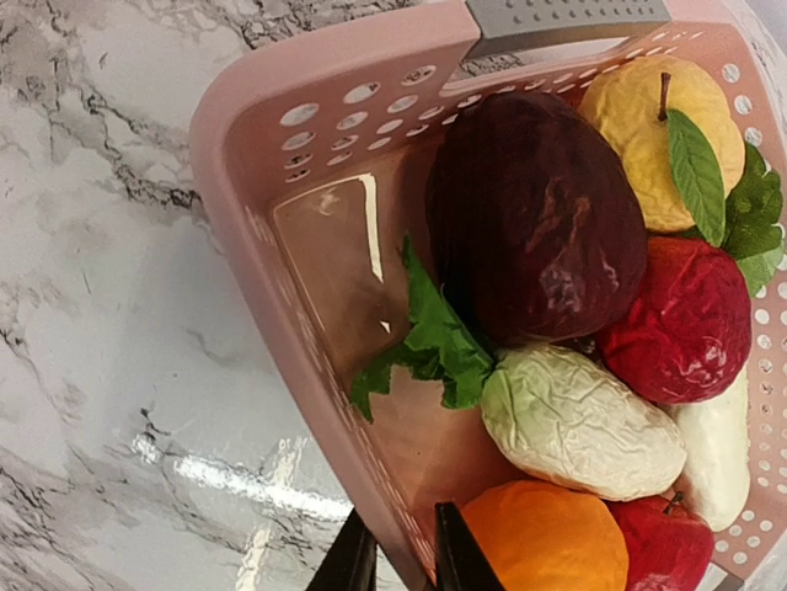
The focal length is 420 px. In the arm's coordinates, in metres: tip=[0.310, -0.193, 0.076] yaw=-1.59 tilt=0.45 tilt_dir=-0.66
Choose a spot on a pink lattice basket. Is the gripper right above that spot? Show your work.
Pink lattice basket: pixel (317, 132)
Going straight down, the gripper lands at: (405, 519)
Error right in the picture ≈ -0.016 m
Error up in the picture ≈ 0.095 m
Picture right, in the arm's axes = (cos(yaw), sin(yaw)) = (cos(-1.59), sin(-1.59)) = (-0.019, -1.000)
Picture up, in the arm's axes = (-sin(yaw), cos(yaw)) = (1.000, -0.019)
Move = error right × picture right + error up × picture up = -0.016 × (-0.019, -1.000) + 0.095 × (1.000, -0.019) = (0.095, 0.014) m
Goal = tip + move = (0.310, -0.193) + (0.095, 0.014) = (0.405, -0.179) m
Length of the move = √(0.095² + 0.014²) = 0.096 m
Lined up (within 0.02 m)? 0.096 ≥ 0.02, so no
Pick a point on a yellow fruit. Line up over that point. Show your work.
Yellow fruit: pixel (621, 104)
Going straight down, the gripper lands at: (405, 519)
Error right in the picture ≈ 0.086 m
Error up in the picture ≈ 0.118 m
Picture right, in the arm's axes = (cos(yaw), sin(yaw)) = (cos(-1.59), sin(-1.59)) = (-0.019, -1.000)
Picture up, in the arm's axes = (-sin(yaw), cos(yaw)) = (1.000, -0.019)
Move = error right × picture right + error up × picture up = 0.086 × (-0.019, -1.000) + 0.118 × (1.000, -0.019) = (0.116, -0.088) m
Goal = tip + move = (0.310, -0.193) + (0.116, -0.088) = (0.426, -0.281) m
Length of the move = √(0.116² + (-0.088)²) = 0.146 m
Already lined up (within 0.02 m)? 0.146 ≥ 0.02, so no
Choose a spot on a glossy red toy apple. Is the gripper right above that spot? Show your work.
Glossy red toy apple: pixel (668, 541)
Going straight down, the gripper lands at: (405, 519)
Error right in the picture ≈ 0.111 m
Error up in the picture ≈ -0.048 m
Picture right, in the arm's axes = (cos(yaw), sin(yaw)) = (cos(-1.59), sin(-1.59)) = (-0.019, -1.000)
Picture up, in the arm's axes = (-sin(yaw), cos(yaw)) = (1.000, -0.019)
Move = error right × picture right + error up × picture up = 0.111 × (-0.019, -1.000) + (-0.048) × (1.000, -0.019) = (-0.050, -0.110) m
Goal = tip + move = (0.310, -0.193) + (-0.050, -0.110) = (0.260, -0.303) m
Length of the move = √((-0.050)² + (-0.110)²) = 0.121 m
Lined up (within 0.02 m)? 0.121 ≥ 0.02, so no
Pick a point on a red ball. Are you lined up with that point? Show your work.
Red ball: pixel (679, 347)
Going straight down, the gripper lands at: (405, 519)
Error right in the picture ≈ 0.101 m
Error up in the picture ≈ 0.033 m
Picture right, in the arm's axes = (cos(yaw), sin(yaw)) = (cos(-1.59), sin(-1.59)) = (-0.019, -1.000)
Picture up, in the arm's axes = (-sin(yaw), cos(yaw)) = (1.000, -0.019)
Move = error right × picture right + error up × picture up = 0.101 × (-0.019, -1.000) + 0.033 × (1.000, -0.019) = (0.031, -0.102) m
Goal = tip + move = (0.310, -0.193) + (0.031, -0.102) = (0.341, -0.295) m
Length of the move = √(0.031² + (-0.102)²) = 0.107 m
Lined up (within 0.02 m)? 0.107 ≥ 0.02, so no
